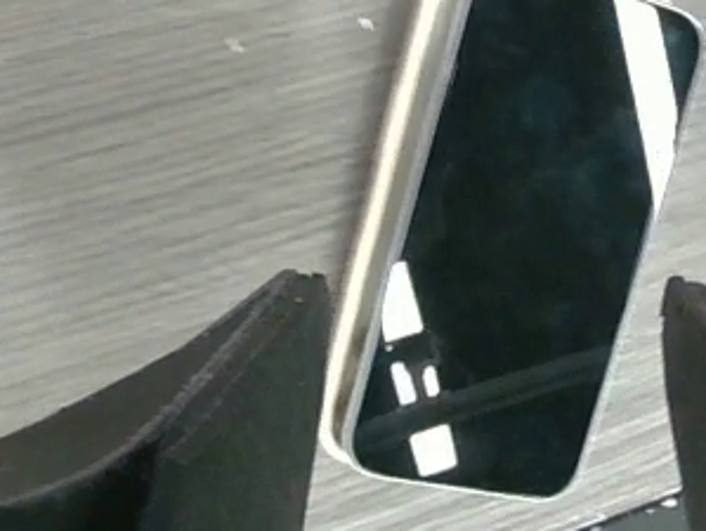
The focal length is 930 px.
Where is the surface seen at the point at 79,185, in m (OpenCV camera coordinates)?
(-0.069, -0.021, 0.250)

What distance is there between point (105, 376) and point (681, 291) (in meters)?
0.177

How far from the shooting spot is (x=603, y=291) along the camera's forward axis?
10.45 inches

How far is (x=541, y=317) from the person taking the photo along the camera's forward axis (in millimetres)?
267

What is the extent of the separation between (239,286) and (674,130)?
0.422 ft

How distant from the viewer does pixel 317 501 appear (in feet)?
0.931

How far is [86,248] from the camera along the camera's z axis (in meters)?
0.255

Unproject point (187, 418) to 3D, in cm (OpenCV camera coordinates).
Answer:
(-1.5, 1.4, 9.2)

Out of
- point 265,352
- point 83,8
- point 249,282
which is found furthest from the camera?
point 249,282

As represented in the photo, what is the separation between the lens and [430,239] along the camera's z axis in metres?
0.254

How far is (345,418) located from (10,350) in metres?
0.089

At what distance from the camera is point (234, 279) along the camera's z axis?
0.860ft

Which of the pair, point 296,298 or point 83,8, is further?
point 83,8

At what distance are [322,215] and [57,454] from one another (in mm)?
180

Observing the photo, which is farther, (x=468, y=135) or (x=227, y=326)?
(x=468, y=135)

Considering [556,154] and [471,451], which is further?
[471,451]

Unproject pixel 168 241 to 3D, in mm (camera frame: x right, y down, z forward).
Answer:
(-48, -7, 257)

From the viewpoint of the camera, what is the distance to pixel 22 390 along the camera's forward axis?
0.263 m

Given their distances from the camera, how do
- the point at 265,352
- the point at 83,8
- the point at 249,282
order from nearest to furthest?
the point at 265,352
the point at 83,8
the point at 249,282

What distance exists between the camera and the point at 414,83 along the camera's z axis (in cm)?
24.8

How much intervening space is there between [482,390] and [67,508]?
0.211 meters

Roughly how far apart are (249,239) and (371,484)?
0.084m

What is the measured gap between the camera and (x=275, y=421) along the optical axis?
0.387 ft
